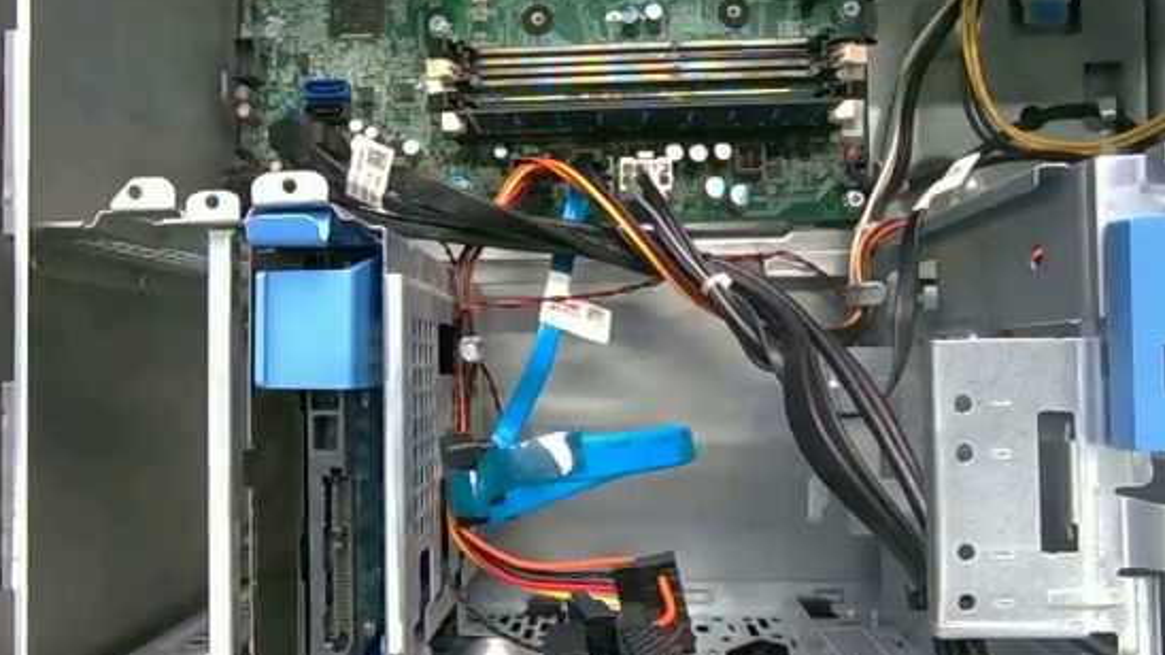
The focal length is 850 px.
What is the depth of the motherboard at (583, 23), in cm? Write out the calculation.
Physical span ≈ 24.2 cm
Edges: (243, 23), (868, 23)
Span in the image = 868 - 243 = 625 px
Depth = focal length × physical span / span in the image = 850 × 24.2 / 625 = 32.9 cm
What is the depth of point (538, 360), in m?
0.27
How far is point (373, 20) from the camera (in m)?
0.33
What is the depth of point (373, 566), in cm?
19.9
